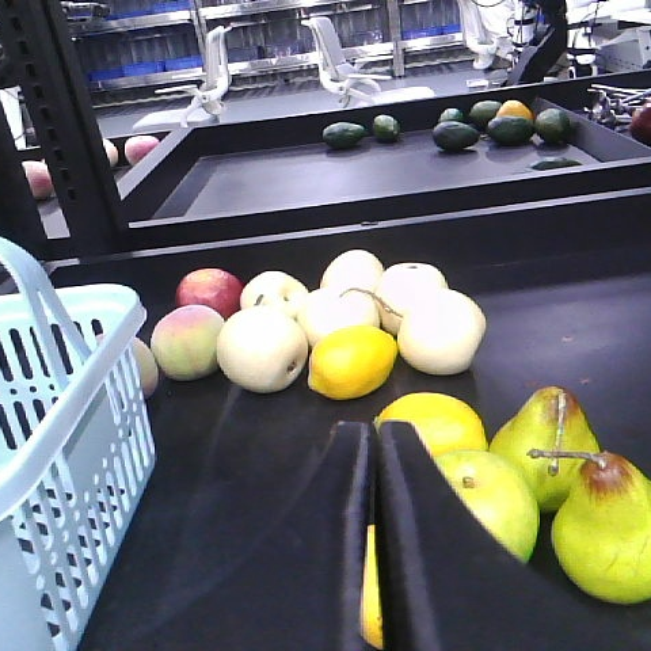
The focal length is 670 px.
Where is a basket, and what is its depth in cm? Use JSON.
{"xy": [48, 448], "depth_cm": 35.6}
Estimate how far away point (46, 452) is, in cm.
35.4
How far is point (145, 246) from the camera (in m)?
0.955
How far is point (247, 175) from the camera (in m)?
1.424
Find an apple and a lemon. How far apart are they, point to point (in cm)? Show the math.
Apple: at (261, 342), depth ≈ 62.2 cm
Lemon: at (351, 360), depth ≈ 60.0 cm
Offset in the image plane ≈ 8.6 cm
Depth offset = 62.2 − 60.0 = 2.2 cm
Total distance = √(offset in the image plane² + depth offset²) = √(8.6² + 2.2²) = 8.9 cm
